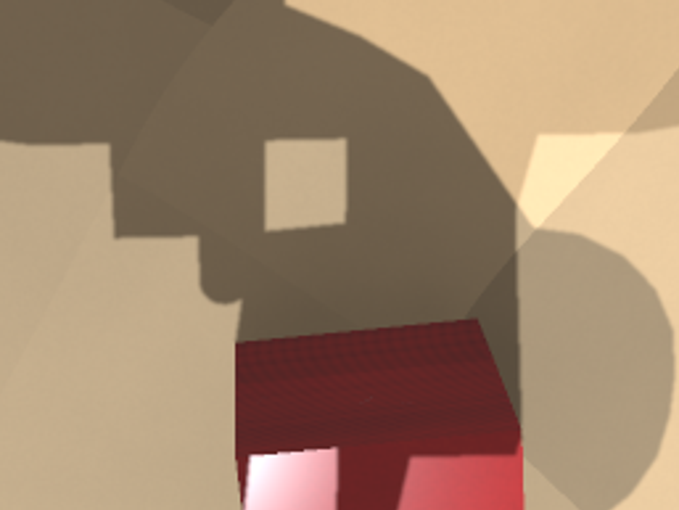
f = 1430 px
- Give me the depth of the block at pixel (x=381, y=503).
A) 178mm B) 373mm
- A
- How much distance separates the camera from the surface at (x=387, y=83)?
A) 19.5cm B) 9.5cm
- A
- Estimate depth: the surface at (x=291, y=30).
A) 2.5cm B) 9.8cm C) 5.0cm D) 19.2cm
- D
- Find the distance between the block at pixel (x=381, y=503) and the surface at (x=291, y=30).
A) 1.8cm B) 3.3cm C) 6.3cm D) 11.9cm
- C
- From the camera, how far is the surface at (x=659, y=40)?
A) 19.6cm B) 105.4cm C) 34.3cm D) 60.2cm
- A
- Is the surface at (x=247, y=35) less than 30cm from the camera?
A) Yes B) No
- A
